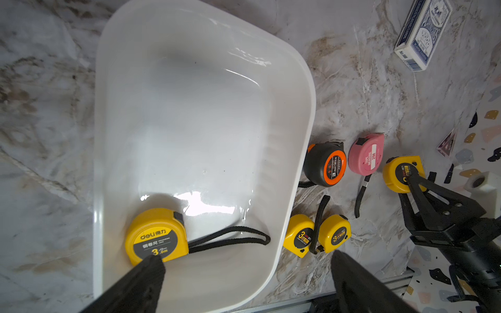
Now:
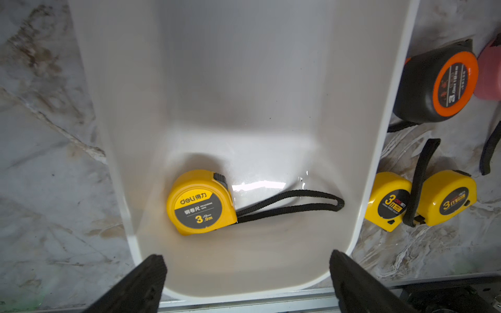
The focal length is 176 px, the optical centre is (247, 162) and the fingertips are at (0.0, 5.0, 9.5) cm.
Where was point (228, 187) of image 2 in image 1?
[184, 223]
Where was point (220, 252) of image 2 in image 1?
[171, 281]
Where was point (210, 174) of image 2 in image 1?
[170, 213]
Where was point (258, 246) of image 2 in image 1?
[204, 274]
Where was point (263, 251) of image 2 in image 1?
[209, 278]
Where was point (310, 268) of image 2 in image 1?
[244, 289]
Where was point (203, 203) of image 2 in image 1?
[161, 238]
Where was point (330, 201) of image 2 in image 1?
[262, 237]
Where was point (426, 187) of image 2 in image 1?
[323, 226]
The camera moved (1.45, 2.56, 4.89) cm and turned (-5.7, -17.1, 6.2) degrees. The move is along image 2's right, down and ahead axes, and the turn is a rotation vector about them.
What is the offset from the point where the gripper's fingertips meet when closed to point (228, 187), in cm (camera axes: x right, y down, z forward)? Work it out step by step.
In image 1: (184, 223)
Lens distortion: small, but non-square pixels can throw off triangulation
Depth ≈ 17.6 cm
Right of the camera ≈ -1.9 cm
Down from the camera ≈ 2.3 cm
From the fingertips = (right, down, depth) − fingertips = (-1.9, 2.3, 17.6) − (0.0, 5.0, 9.5) = (-1.9, -2.7, 8.1) cm
Between the fingers? no
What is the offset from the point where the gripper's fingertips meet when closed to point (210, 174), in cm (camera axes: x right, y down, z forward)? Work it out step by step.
In image 1: (170, 213)
Lens distortion: small
With the camera's turn undone = (170, 213) rotated by (5.7, 17.1, -6.2) degrees = (232, 196)
Parallax in x = 232 − 210 = 22 px
Pixels from centre = 232 − 247 = -15 px
Depth = (focal length × move right − pixels from centre × move ahead) ÷ parallax = (176 × 1.45 − (-15) × 4.89) ÷ 22 = (255.2 − (-73.35)) ÷ 22 = 328.55 ÷ 22 = 14.9 cm
Right of the camera = (x − centre x) × depth ÷ focal length = (210 − 247) × 14.9 ÷ 176 = -3.1 cm
Down from the camera = (y − centre y) × depth ÷ focal length = (174 − 162) × 14.9 ÷ 176 = 1.0 cm
From the fingertips = (right, down, depth) − fingertips = (-3.1, 1.0, 14.9) − (0.0, 5.0, 9.5) = (-3.1, -4.0, 5.4) cm
Between the fingers? no
